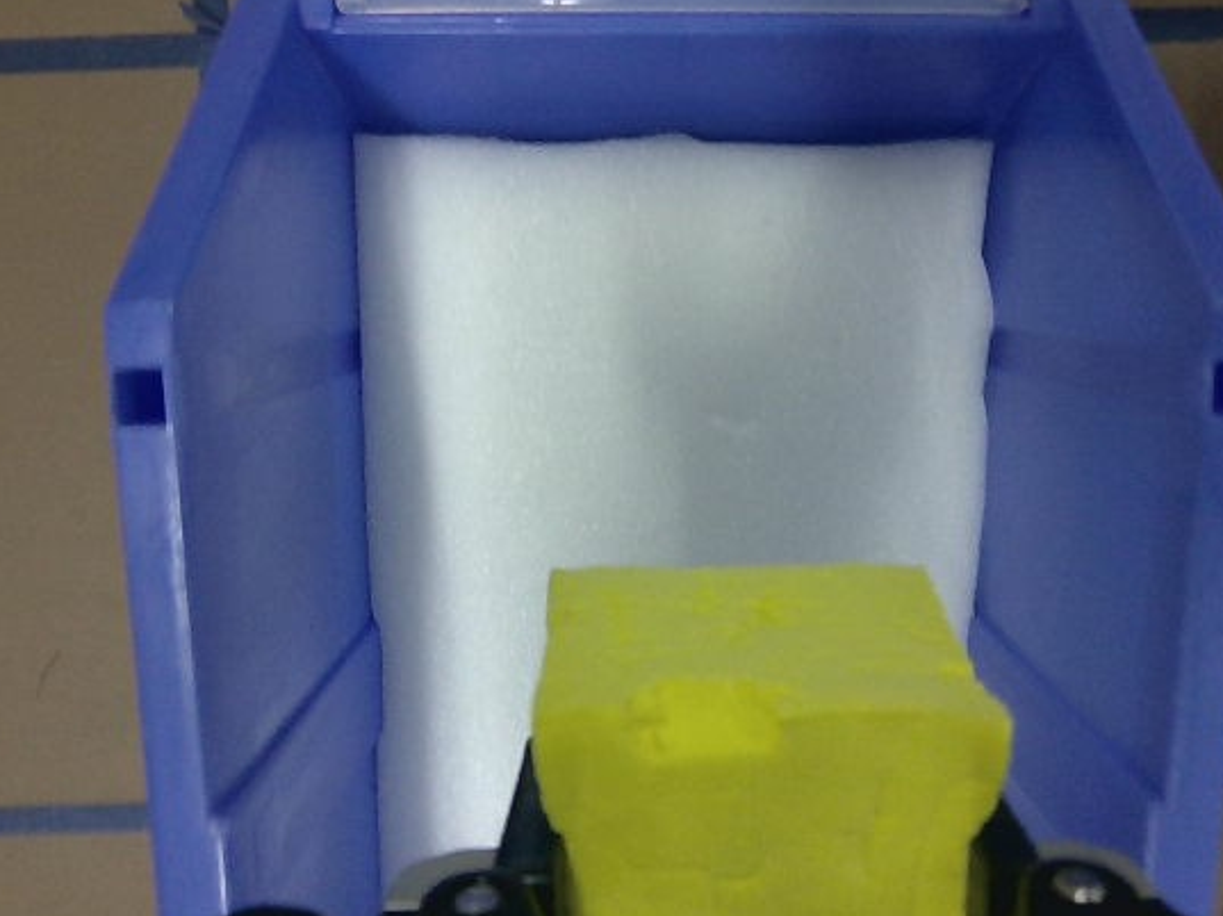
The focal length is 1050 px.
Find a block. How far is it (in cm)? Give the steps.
Pixel: (770, 741)
Edges: (536, 762), (1010, 762)
Apparent size = 1010 - 536 = 474 px
Actual size ≈ 5.8 cm
Distance = focal length * actual size / apparent size = 1050 * 5.8 / 474 = 12.8 cm
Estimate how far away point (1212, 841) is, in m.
0.21
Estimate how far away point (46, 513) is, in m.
0.35
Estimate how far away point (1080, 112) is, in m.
0.25
